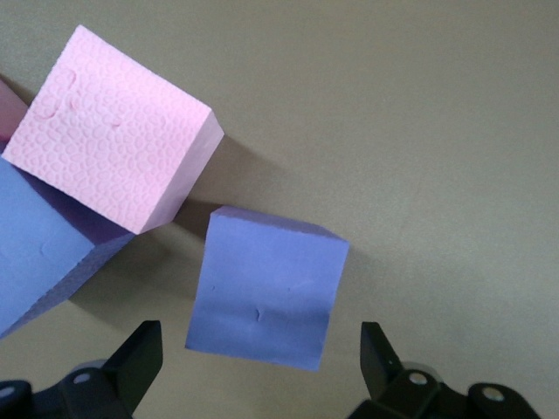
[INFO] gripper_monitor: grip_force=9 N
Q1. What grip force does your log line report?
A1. The log reports a grip force of 9 N.

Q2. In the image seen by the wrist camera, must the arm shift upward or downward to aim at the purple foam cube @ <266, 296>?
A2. up

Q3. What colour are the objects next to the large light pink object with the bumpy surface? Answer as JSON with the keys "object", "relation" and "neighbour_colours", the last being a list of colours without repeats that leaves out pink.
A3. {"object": "light pink object", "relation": "next to", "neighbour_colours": ["blue"]}

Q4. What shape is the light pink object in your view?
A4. It is shaped like a cube.

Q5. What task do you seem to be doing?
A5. Picking up or sorting coloured objects

